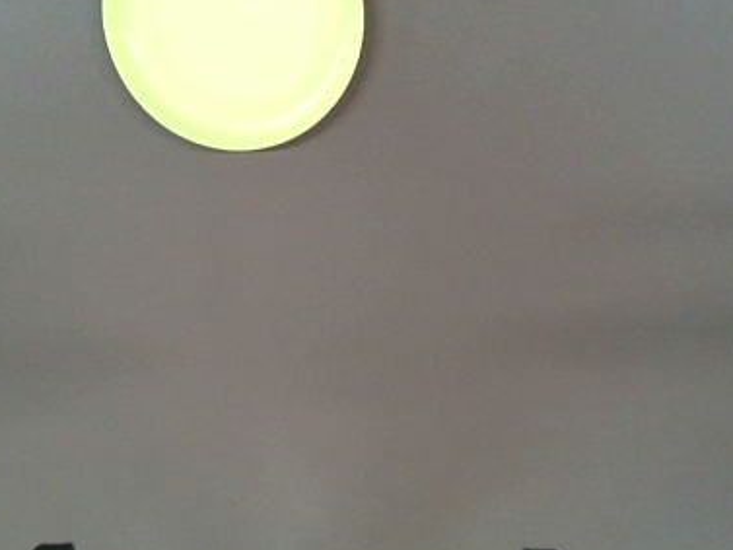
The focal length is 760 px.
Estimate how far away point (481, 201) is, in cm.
57.9
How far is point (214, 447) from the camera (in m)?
0.66
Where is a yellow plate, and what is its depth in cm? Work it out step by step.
Location: (234, 12)
Opposite edges: (102, 11), (364, 11)
Size in the image = 364 - 102 = 262 px
Real size ≈ 18.6 cm
Depth = focal length × real size / size in the image = 760 × 18.6 / 262 = 54.0 cm
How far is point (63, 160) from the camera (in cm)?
58.2
